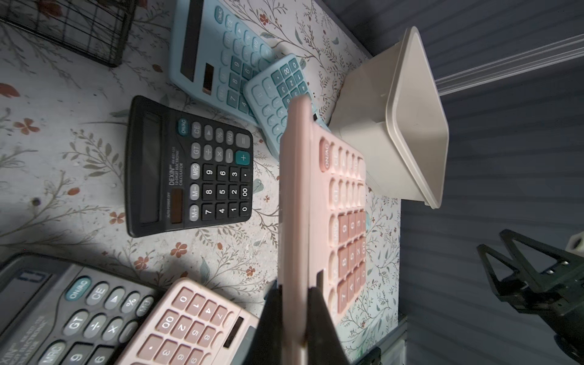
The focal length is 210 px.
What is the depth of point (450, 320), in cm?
60.4
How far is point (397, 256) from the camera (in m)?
0.64
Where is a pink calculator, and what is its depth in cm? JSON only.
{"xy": [197, 330], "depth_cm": 22.2}
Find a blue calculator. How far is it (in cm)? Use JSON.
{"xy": [220, 53], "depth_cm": 24.6}
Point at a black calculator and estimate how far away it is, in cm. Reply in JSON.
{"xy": [189, 155], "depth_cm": 22.2}
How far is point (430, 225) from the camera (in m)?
0.67
